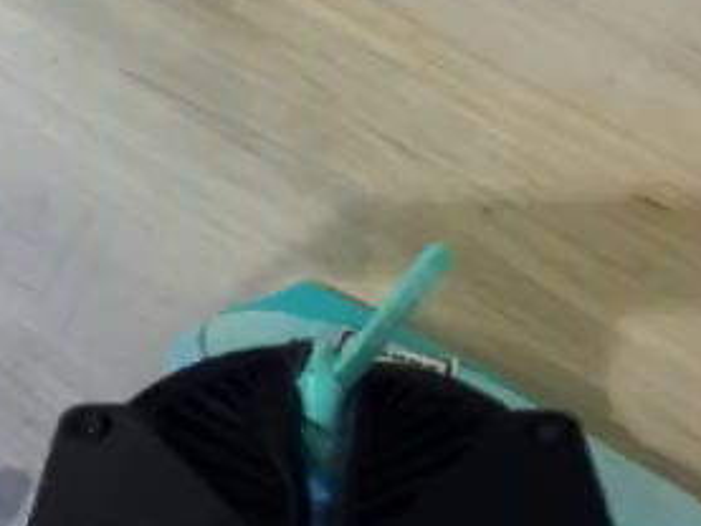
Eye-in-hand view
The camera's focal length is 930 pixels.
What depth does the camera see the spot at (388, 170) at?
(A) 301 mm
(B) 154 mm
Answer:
(A) 301 mm
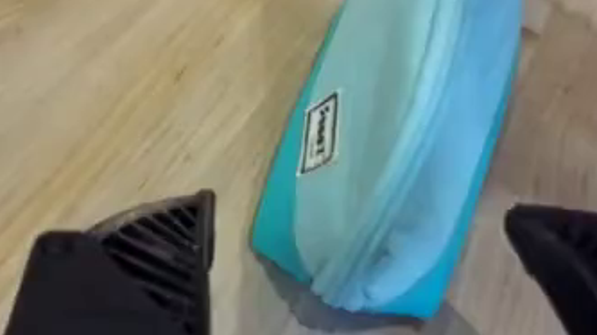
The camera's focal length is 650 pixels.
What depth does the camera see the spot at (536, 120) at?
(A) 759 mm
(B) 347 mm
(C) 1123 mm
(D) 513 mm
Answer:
(B) 347 mm
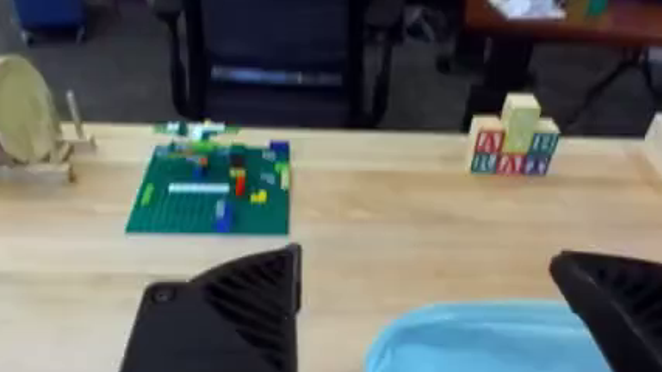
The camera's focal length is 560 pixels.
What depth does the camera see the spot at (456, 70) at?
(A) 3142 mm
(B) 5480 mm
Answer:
(A) 3142 mm
